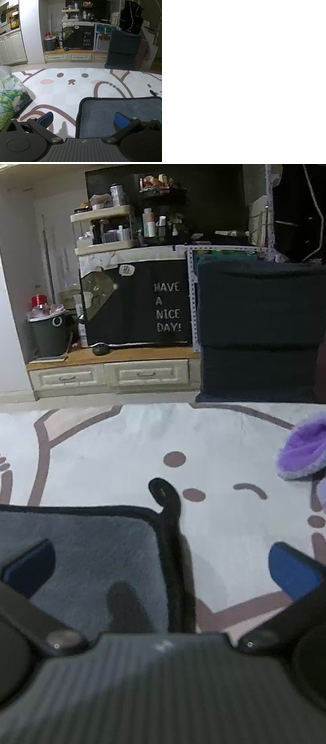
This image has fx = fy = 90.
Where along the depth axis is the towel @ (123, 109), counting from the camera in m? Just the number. 0.209
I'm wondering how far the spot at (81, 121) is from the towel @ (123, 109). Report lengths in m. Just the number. 0.108
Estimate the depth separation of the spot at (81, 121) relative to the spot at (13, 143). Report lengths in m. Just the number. 0.142
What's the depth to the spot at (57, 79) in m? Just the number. 0.308
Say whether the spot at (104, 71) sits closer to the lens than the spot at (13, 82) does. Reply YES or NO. NO.
